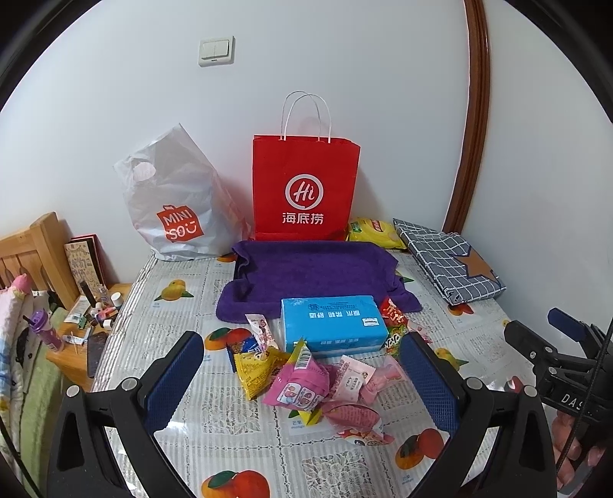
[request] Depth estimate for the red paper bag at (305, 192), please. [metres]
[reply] 0.499 metres
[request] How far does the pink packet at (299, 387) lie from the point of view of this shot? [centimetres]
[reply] 24.2 centimetres
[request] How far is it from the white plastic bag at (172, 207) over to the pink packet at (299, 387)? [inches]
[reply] 16.0 inches
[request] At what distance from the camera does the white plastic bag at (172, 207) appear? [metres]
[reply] 0.419 metres
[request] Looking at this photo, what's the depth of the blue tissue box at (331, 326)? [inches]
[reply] 12.9 inches
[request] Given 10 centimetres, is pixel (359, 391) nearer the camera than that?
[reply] no
